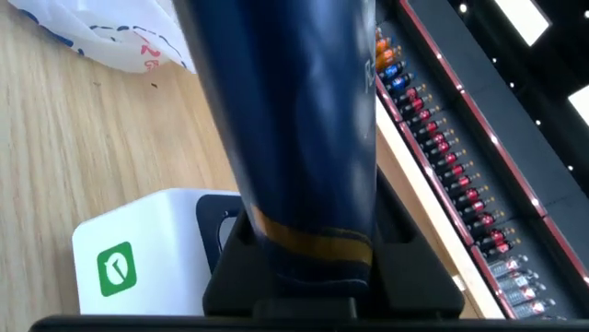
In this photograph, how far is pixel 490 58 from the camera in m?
2.082

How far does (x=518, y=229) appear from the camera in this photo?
1.718 metres

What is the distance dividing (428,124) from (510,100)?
57.2 centimetres

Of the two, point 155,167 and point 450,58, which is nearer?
point 155,167

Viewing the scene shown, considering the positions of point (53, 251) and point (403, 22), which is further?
point (403, 22)

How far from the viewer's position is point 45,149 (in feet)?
0.489

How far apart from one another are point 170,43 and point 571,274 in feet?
7.256

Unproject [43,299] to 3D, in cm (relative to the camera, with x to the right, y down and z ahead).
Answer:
(-9.9, 5.2, 11.8)

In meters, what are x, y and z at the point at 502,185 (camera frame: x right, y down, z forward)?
(1.243, 0.110, 1.776)

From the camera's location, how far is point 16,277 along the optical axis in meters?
0.114

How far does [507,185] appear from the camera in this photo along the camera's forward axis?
175.9 cm

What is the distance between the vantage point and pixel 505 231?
1.694 metres

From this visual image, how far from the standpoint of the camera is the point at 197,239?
109 mm

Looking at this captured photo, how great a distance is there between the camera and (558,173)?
1754 millimetres

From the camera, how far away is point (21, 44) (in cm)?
16.6

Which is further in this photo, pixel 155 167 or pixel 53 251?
pixel 155 167

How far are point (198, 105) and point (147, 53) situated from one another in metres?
0.111

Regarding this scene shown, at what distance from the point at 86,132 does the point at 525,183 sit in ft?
6.799

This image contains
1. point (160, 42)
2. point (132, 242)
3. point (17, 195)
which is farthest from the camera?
point (160, 42)

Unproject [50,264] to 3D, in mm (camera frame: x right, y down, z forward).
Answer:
(-103, 41, 126)

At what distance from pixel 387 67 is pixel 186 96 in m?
1.863

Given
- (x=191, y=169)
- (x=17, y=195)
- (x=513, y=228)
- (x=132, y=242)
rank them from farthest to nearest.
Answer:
(x=513, y=228) → (x=191, y=169) → (x=17, y=195) → (x=132, y=242)

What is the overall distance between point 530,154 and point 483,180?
32.0cm
